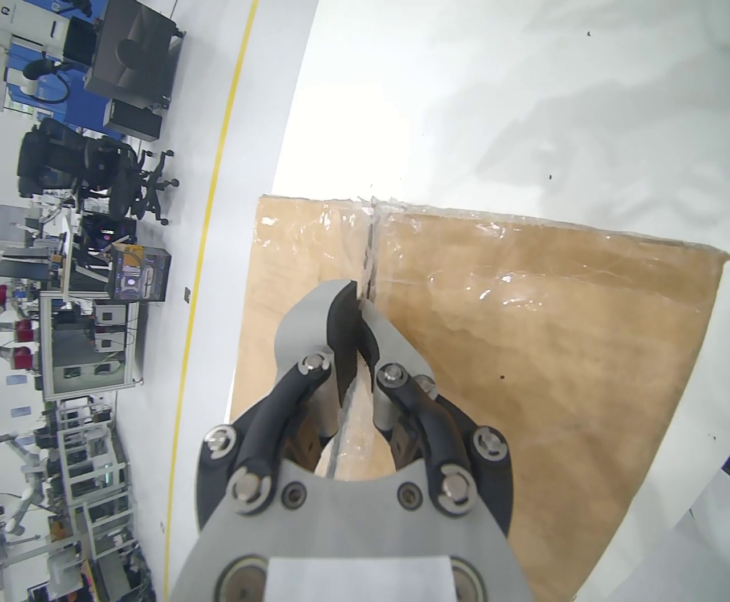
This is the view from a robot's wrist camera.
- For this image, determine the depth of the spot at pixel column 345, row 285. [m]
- It's roughly 0.127 metres from the lens.
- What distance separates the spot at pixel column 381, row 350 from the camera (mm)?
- I'd say 107 millimetres.
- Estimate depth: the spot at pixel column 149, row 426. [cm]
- 292.6 centimetres, roughly.
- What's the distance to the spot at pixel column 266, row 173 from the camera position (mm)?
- Estimated at 1531 millimetres.
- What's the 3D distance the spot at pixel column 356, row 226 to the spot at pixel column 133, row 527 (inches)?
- approx 240.4 inches
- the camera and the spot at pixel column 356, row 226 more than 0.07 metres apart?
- Yes
